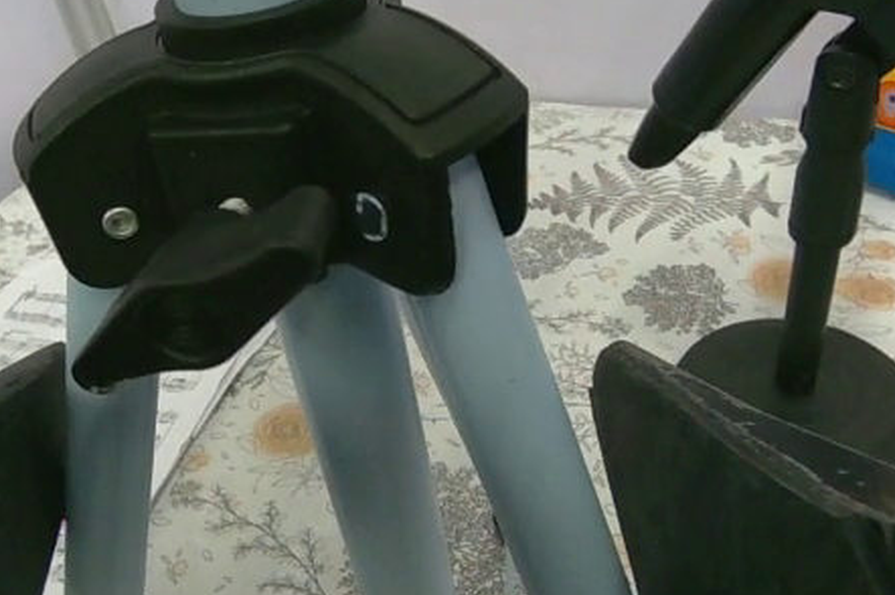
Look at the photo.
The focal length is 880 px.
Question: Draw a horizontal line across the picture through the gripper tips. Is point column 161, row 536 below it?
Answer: yes

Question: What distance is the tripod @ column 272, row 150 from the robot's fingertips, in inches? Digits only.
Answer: 2.0

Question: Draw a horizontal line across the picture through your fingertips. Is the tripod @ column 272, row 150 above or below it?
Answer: above

